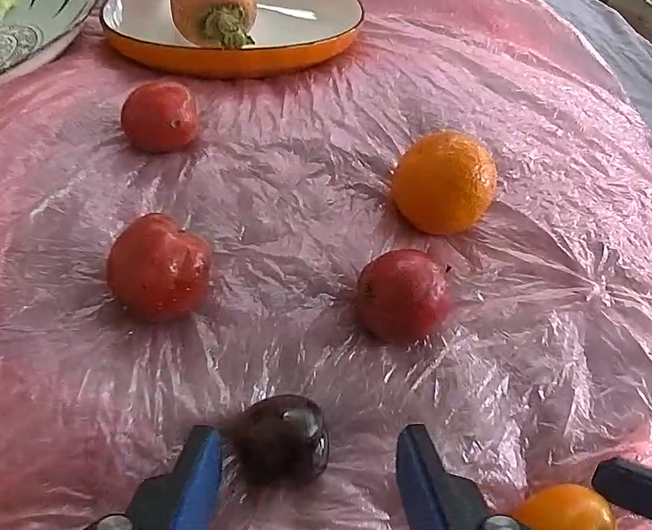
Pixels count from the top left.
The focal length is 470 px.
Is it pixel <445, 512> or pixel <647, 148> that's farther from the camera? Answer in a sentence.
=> In terms of distance to the camera, between pixel <445, 512> and pixel <647, 148> the larger belongs to pixel <647, 148>.
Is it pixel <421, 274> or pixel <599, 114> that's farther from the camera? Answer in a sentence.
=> In terms of distance to the camera, between pixel <421, 274> and pixel <599, 114> the larger belongs to pixel <599, 114>.
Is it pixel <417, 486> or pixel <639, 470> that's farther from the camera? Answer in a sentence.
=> In terms of distance to the camera, between pixel <417, 486> and pixel <639, 470> the larger belongs to pixel <639, 470>.
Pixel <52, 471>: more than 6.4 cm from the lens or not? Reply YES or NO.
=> YES.
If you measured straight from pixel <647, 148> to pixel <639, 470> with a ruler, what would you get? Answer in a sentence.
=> The vector from pixel <647, 148> to pixel <639, 470> has a length of 31.5 cm.
